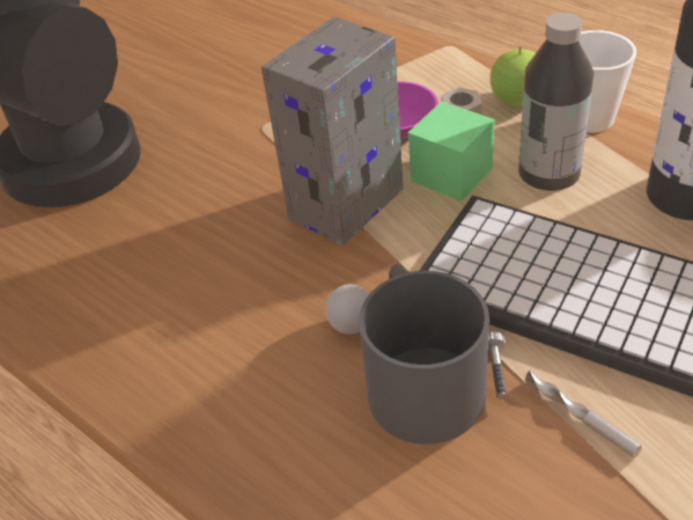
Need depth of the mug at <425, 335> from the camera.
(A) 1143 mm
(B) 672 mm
B
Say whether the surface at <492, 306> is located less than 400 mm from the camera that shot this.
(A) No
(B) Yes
A
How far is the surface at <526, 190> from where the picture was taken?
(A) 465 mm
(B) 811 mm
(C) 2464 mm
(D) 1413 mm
B
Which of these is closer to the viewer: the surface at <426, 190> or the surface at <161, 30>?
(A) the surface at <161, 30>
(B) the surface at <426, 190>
B
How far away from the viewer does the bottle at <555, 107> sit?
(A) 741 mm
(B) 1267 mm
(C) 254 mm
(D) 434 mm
A
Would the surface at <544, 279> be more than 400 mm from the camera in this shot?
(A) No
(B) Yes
B
